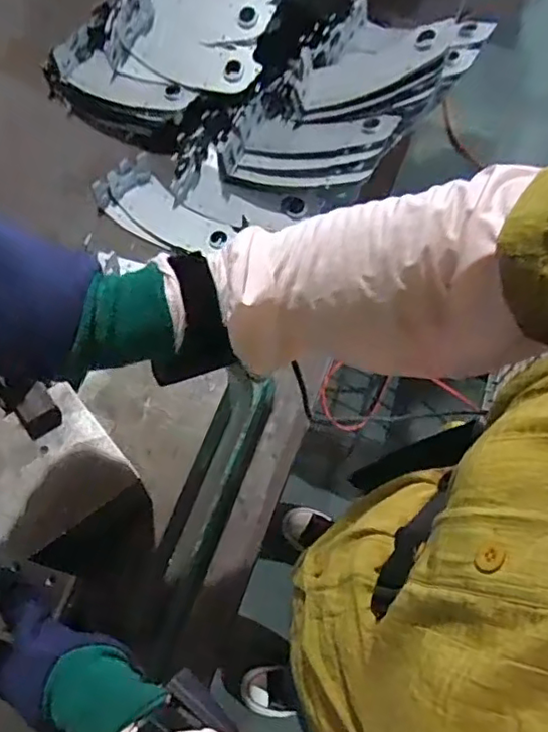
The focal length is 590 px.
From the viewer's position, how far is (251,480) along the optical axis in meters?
0.639

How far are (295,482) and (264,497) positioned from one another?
77.3cm

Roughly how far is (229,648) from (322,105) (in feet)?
3.203

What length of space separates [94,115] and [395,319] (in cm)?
65.4

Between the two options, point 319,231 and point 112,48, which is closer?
point 319,231

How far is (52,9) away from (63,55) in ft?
0.697

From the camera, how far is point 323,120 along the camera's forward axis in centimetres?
78.2

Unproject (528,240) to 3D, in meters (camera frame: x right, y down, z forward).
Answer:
(0.125, -0.059, 0.310)

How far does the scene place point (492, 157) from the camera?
205.5 cm

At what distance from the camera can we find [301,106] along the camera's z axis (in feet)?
2.570

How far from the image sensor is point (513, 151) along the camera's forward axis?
2.089 metres

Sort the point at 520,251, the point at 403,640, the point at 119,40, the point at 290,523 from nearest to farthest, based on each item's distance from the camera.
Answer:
the point at 403,640, the point at 520,251, the point at 119,40, the point at 290,523

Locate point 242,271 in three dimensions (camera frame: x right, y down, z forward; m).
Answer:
(-0.018, -0.050, 0.344)

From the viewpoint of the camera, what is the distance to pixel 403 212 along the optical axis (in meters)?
0.348

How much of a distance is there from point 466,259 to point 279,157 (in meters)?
0.491

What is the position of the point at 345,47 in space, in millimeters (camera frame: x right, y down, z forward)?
(91, -404, 851)

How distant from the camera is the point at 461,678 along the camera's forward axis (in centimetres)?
21.6

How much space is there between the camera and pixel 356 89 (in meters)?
0.785

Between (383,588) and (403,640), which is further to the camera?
(383,588)

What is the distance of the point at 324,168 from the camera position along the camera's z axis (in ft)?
2.493

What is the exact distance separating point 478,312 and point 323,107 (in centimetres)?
52.0

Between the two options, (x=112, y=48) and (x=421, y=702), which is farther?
(x=112, y=48)

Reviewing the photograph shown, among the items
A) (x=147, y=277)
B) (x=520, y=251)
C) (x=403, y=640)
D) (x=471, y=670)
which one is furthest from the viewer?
(x=147, y=277)
